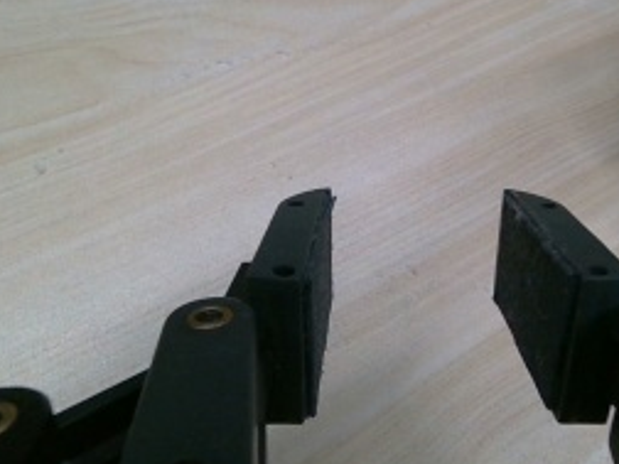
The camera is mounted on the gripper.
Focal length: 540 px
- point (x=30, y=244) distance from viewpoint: 0.151 metres.
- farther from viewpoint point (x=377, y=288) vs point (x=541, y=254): Point (x=377, y=288).
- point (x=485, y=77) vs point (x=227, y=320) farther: Point (x=485, y=77).
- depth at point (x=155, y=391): 0.064 metres.
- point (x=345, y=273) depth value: 0.152 metres.
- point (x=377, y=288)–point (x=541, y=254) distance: 0.070 metres.
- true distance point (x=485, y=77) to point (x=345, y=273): 0.102 metres.
